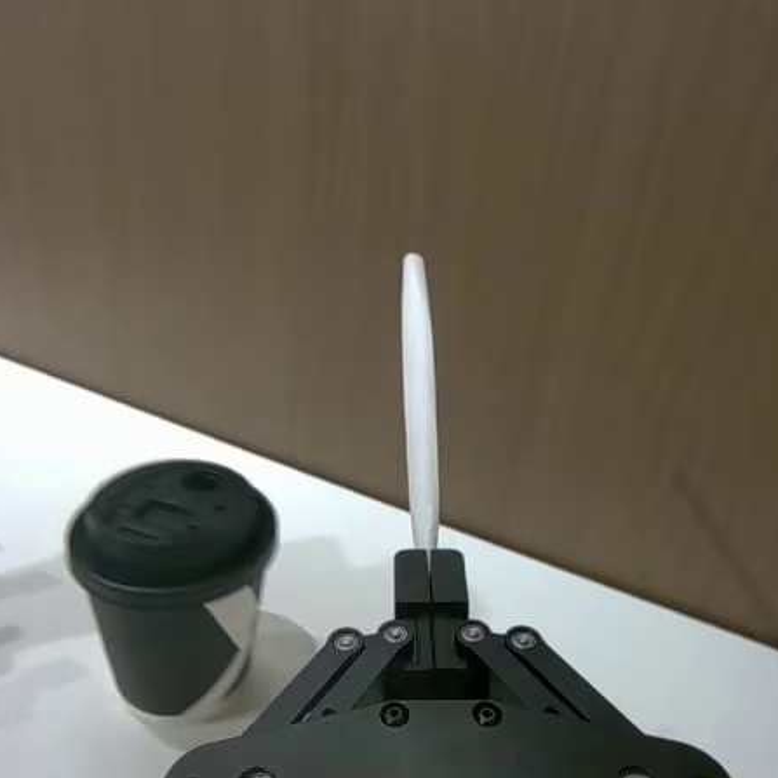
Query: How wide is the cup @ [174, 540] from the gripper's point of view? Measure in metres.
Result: Approximately 0.079 metres.
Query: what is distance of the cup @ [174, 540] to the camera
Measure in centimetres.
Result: Approximately 28.1 centimetres.
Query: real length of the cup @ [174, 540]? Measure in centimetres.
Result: Approximately 11.4 centimetres.
